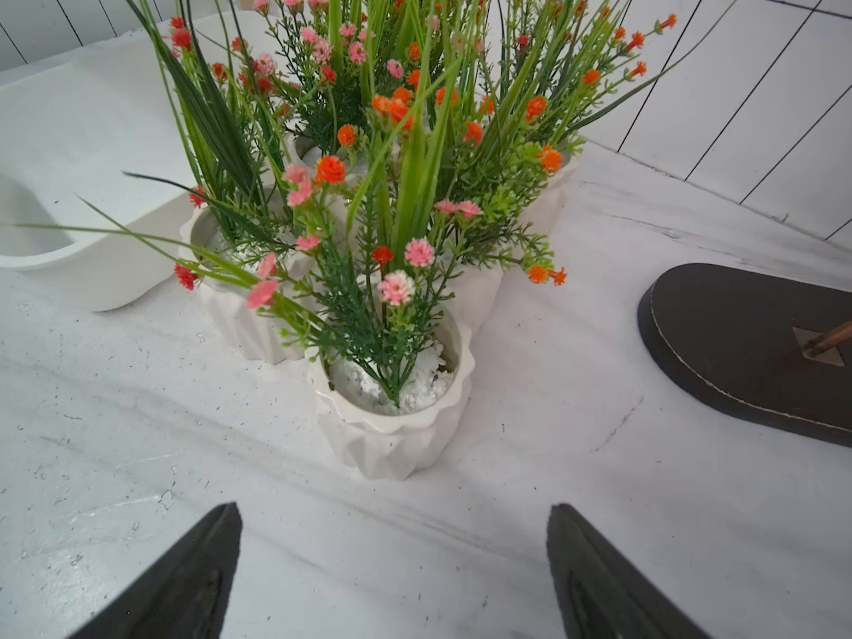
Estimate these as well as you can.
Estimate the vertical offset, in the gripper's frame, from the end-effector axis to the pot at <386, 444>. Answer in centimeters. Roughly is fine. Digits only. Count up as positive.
-4

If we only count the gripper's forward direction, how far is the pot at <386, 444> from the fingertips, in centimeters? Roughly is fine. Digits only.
6

